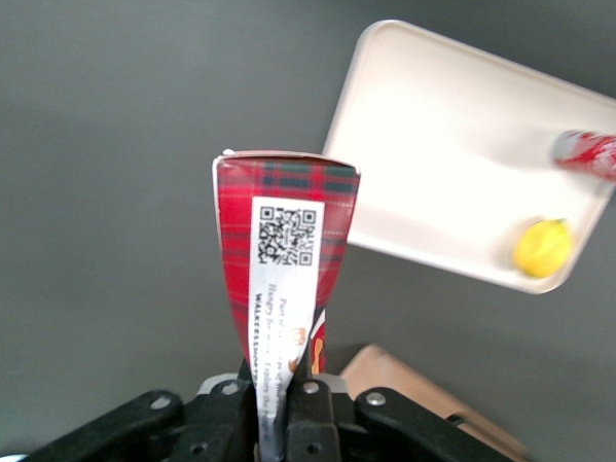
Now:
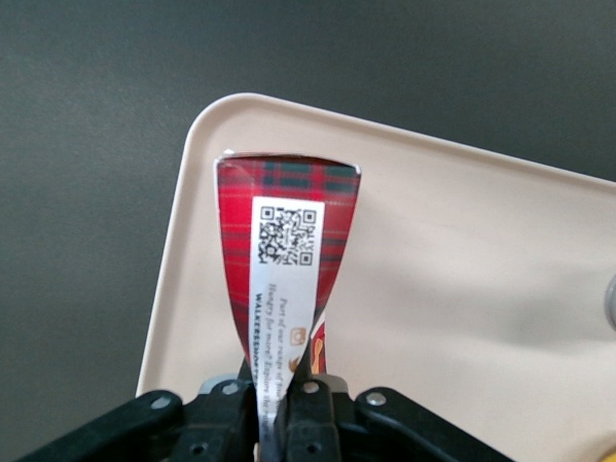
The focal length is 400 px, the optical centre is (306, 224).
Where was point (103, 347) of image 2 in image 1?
[311, 141]
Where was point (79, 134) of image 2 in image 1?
[313, 33]
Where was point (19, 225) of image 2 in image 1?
[280, 77]
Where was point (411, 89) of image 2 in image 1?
[479, 23]
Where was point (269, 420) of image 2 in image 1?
moved
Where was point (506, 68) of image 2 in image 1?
[532, 15]
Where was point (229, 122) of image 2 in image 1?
[385, 34]
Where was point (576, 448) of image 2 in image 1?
[525, 220]
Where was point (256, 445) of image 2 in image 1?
moved
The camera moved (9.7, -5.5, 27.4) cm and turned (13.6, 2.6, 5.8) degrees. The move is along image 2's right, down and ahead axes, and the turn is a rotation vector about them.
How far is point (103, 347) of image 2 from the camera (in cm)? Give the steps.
In image 1: (311, 141)
Lens distortion: small
Corrected for the turn = (311, 141) rotated by (-13.6, -2.6, -5.8) degrees = (289, 238)
Disparity in x = 289 - 103 = 186 px
Pixels from centre = 289 - 306 = -17 px
Depth = (focal length * move right - pixels from centre * move ahead) / disparity = (400 * 9.7 - (-17) * 27.4) / 186 = (3880 - (-465.8)) / 186 = 4345.8 / 186 = 23.4 cm
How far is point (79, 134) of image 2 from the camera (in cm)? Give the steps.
In image 1: (313, 33)
Lens distortion: small
Corrected for the turn = (313, 33) rotated by (-13.6, -2.6, -5.8) degrees = (282, 140)
Disparity in x = 282 - 79 = 203 px
Pixels from centre = 282 - 306 = -24 px
Depth = (focal length * move right - pixels from centre * move ahead) / disparity = (400 * 9.7 - (-24) * 27.4) / 203 = (3880 - (-657.6)) / 203 = 4537.6 / 203 = 22.4 cm
